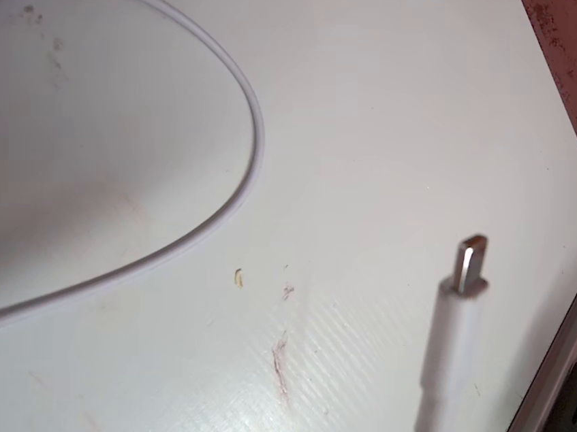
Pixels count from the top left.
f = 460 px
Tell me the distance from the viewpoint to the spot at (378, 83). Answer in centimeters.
Looks like 28.1cm.
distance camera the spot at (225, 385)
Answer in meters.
Its depth is about 0.220m.
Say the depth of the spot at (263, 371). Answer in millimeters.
Roughly 228mm.
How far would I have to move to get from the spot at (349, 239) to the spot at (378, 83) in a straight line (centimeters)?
About 9.5cm apart.
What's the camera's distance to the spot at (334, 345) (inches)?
The camera is 9.7in from the spot at (334, 345).
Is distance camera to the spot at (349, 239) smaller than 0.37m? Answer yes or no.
yes
